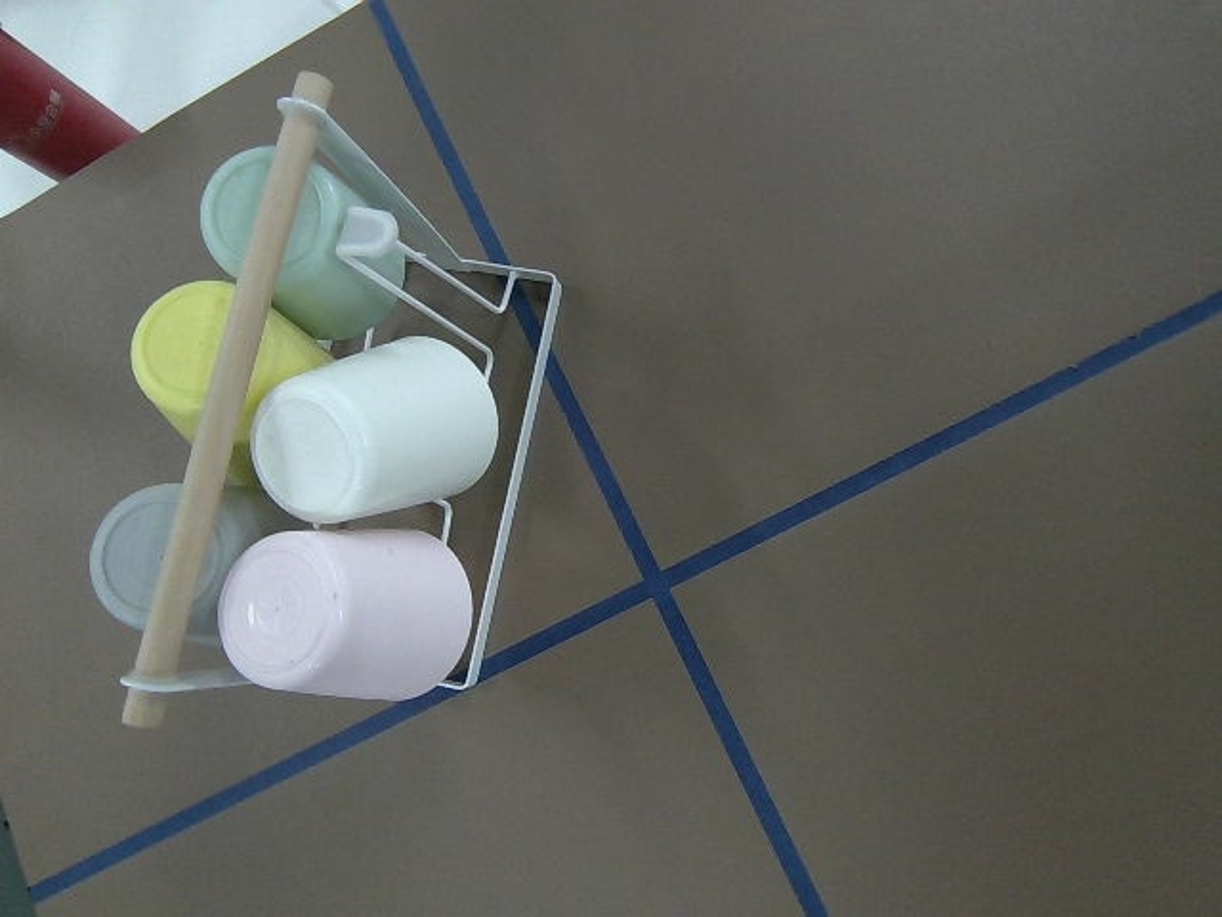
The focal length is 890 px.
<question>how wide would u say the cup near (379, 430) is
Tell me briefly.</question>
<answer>6.2 centimeters</answer>
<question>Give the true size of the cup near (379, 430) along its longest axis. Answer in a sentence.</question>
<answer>My estimate is 10.1 centimeters.</answer>
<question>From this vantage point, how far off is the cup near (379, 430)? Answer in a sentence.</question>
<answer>It's roughly 33.5 centimeters from the lens.</answer>
